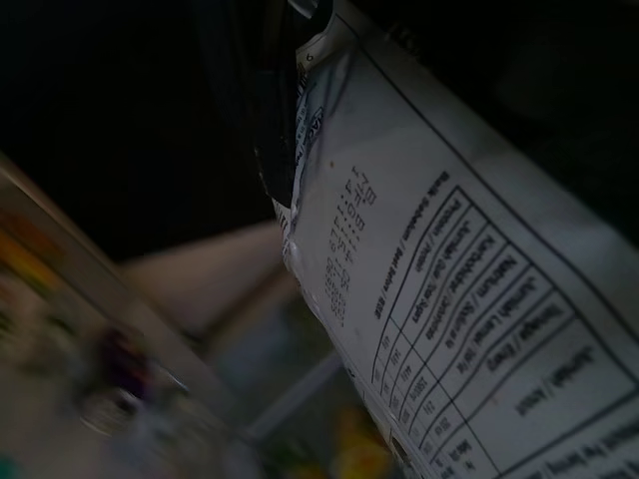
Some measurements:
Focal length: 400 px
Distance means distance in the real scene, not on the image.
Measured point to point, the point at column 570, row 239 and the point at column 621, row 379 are 2.5 cm apart.
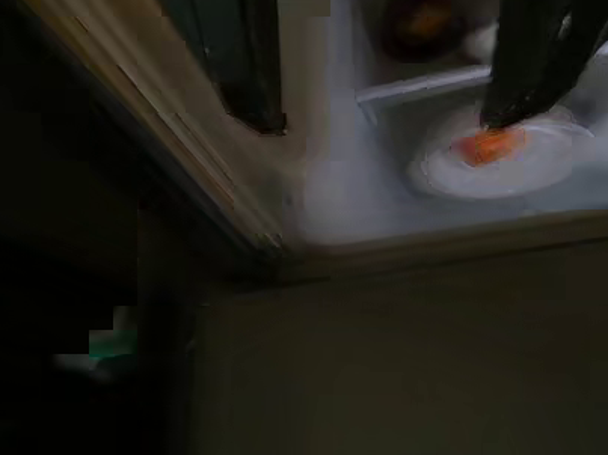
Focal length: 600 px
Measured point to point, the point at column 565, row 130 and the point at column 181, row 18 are 47.7 cm apart.
